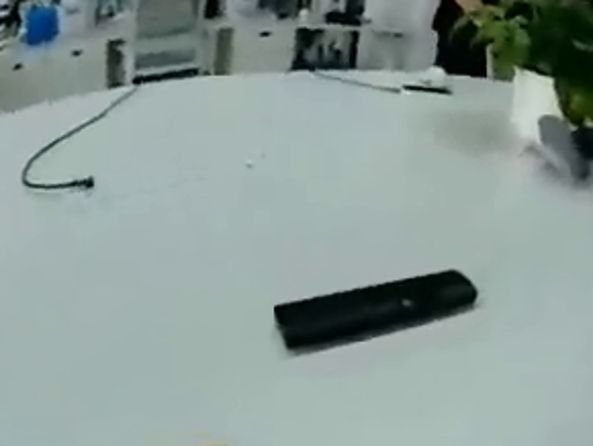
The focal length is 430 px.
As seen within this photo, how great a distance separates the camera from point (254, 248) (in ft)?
1.23

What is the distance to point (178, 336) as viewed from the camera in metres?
0.28

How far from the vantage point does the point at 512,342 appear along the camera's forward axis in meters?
0.27

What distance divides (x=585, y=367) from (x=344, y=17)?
3082 mm

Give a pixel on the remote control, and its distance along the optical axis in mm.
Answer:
(375, 309), 288 mm

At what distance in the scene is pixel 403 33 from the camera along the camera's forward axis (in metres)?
2.88

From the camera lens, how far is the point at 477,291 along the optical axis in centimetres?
30.2

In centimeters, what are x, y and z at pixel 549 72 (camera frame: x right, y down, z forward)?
(36.7, -24.1, 55.2)

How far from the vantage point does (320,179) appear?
497 millimetres

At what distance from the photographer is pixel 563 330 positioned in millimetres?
271

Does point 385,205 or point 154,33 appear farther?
point 154,33

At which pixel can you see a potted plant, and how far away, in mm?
[577,62], 516 mm

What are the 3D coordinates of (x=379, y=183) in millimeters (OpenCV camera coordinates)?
(95, -46, 492)

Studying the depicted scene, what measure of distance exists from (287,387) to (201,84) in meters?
0.82

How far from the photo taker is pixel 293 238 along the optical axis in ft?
1.28

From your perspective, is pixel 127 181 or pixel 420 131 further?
pixel 420 131

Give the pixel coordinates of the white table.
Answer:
(90, 330)

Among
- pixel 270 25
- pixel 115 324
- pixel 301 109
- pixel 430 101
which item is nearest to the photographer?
pixel 115 324

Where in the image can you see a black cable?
(60, 138)

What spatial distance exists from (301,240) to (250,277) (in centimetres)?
6.8

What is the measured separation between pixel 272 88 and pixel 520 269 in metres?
0.69
